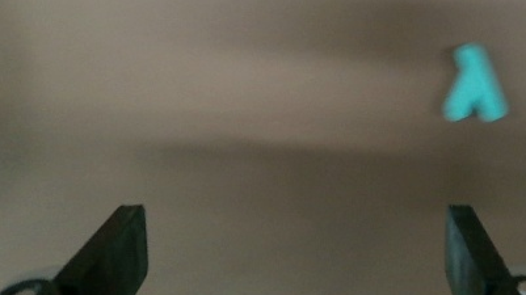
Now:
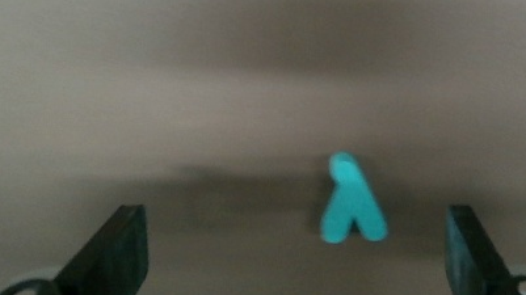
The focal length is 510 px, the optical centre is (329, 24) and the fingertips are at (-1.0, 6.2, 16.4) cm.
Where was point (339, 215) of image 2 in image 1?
[461, 98]
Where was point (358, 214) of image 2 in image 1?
[479, 98]
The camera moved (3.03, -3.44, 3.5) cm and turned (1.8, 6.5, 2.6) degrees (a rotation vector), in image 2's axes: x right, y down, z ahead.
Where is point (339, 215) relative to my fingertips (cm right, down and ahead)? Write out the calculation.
In image 1: (461, 98)
Lens distortion: small
With the camera's turn undone = (461, 98) rotated by (-1.8, -6.5, -2.6) degrees = (405, 108)
Shift in y = 108 - 215 = -107 px
Pixels from centre = 108 - 24 = 84 px
Depth = (focal length · move down - pixels from centre · move ahead) / shift = (510 · (-3.44) - 84 · 3.5) / (-107) = (-1754.4 - 294) / (-107) = -2048.4 / (-107) = 19.1 cm
Right of the camera = (x - centre x) · depth / focal length = (339 - 329) · 19.1 / 510 = 0.4 cm
Down from the camera = (y - centre y) · depth / focal length = (215 - 24) · 19.1 / 510 = 7.2 cm
Offset = (right, down, depth) - fingertips = (0.4, 7.2, 19.1) - (-1.0, 6.2, 16.4) = (1.4, 1.0, 2.7) cm
Between the fingers? no
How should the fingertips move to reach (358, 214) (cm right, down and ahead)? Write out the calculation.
In image 1: (479, 98)
Lens distortion: small
With the camera's turn undone = (479, 98) rotated by (-1.8, -6.5, -2.6) degrees = (422, 107)
Shift in y = 107 - 214 = -107 px
Pixels from centre = 107 - 24 = 83 px
Depth = (focal length · move down - pixels from centre · move ahead) / shift = (510 · (-3.44) - 83 · 3.5) / (-107) = (-1754.4 - 290.5) / (-107) = -2044.9 / (-107) = 19.1 cm
Right of the camera = (x - centre x) · depth / focal length = (358 - 329) · 19.1 / 510 = 1.1 cm
Down from the camera = (y - centre y) · depth / focal length = (214 - 24) · 19.1 / 510 = 7.1 cm
Offset = (right, down, depth) - fingertips = (1.1, 7.1, 19.1) - (-1.0, 6.2, 16.4) = (2.1, 0.9, 2.7) cm
Between the fingers? no
